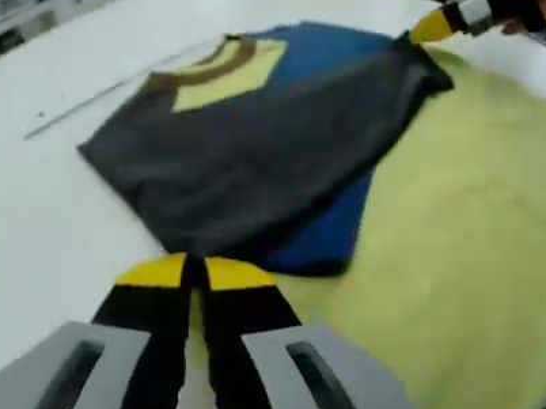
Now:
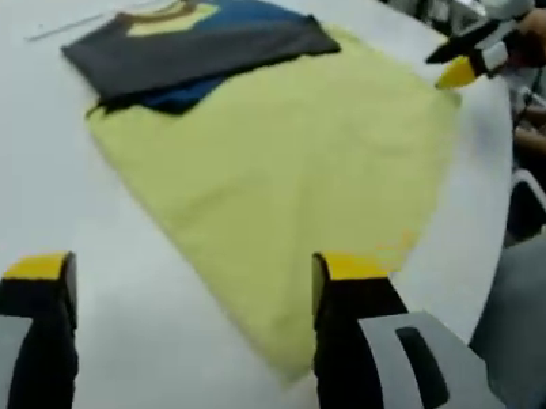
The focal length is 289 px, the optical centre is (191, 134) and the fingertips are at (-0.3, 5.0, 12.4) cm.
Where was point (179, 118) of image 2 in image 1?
[340, 280]
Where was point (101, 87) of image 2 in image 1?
[166, 234]
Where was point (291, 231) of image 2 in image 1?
out of view
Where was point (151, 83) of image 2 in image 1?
[261, 219]
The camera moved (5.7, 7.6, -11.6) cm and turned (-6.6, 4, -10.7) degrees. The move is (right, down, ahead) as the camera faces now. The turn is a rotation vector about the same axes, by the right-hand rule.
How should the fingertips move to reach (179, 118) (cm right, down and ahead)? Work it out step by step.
In image 1: (340, 280)
Lens distortion: too large to triangulate
Depth ≈ 22.5 cm
Right of the camera = (x - centre x) * depth / focal length = (179 - 191) * 22.5 / 289 = -0.9 cm
Down from the camera = (y - centre y) * depth / focal length = (118 - 134) * 22.5 / 289 = -1.2 cm
Offset = (right, down, depth) - fingertips = (-0.9, -1.2, 22.5) - (-0.3, 5.0, 12.4) = (-0.6, -6.2, 10.1) cm
Between the fingers? no
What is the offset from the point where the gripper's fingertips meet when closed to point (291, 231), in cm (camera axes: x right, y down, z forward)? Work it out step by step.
In image 1: out of view, so can't triangulate
Depth ≈ 15.4 cm
Right of the camera ≈ 5.8 cm
Down from the camera ≈ 5.6 cm
Offset = (right, down, depth) - fingertips = (5.8, 5.6, 15.4) - (-0.3, 5.0, 12.4) = (6.1, 0.6, 3.0) cm
Between the fingers? no
